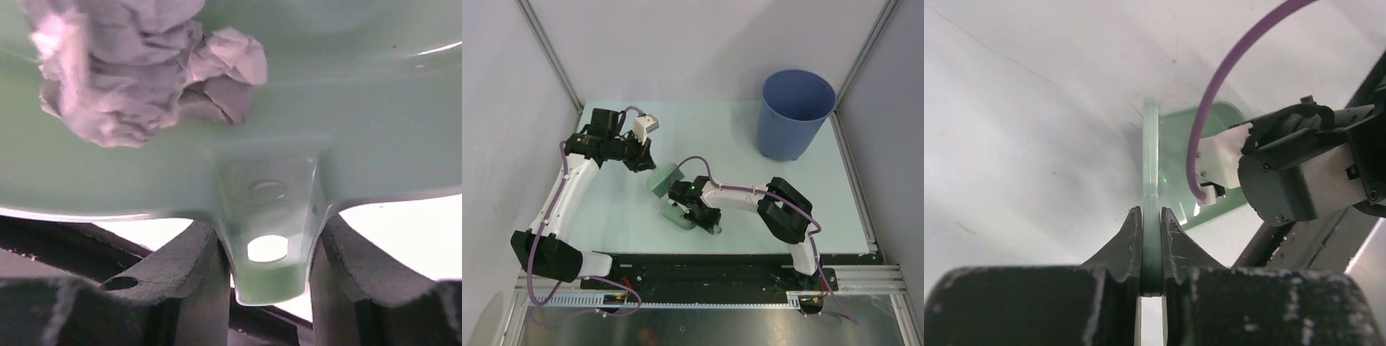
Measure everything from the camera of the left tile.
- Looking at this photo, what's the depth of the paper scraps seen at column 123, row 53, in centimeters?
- 7.9 centimeters
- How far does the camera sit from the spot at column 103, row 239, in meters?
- 0.204 meters
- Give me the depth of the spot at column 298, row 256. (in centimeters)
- 12.4 centimeters
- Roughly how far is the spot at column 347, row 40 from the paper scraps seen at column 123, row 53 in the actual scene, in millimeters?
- 52 millimeters
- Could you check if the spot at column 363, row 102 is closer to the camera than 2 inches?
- No
